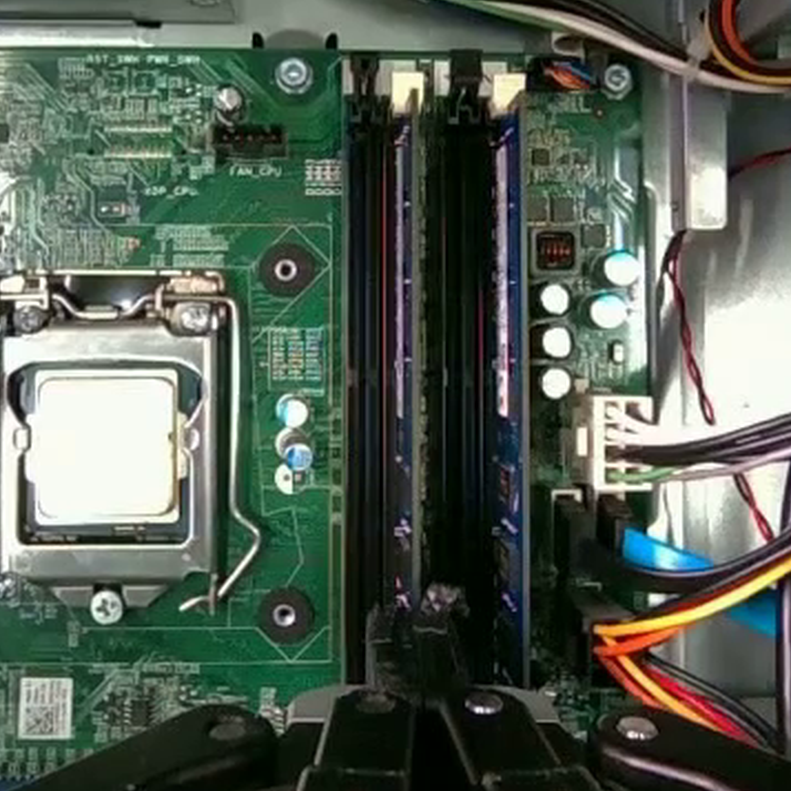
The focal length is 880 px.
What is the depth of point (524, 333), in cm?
17.1
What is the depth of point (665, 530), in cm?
20.0
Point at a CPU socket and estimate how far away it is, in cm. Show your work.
Location: (116, 382)
Edge pixels: (114, 585), (117, 273)
Size in the image = sqrt((117 - 114)^2 + (585 - 273)^2) = 312 px
True size ≈ 6.7 cm
Depth = focal length * true size / size in the image = 880 * 6.7 / 312 = 18.9 cm
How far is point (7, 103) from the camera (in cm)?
19.4
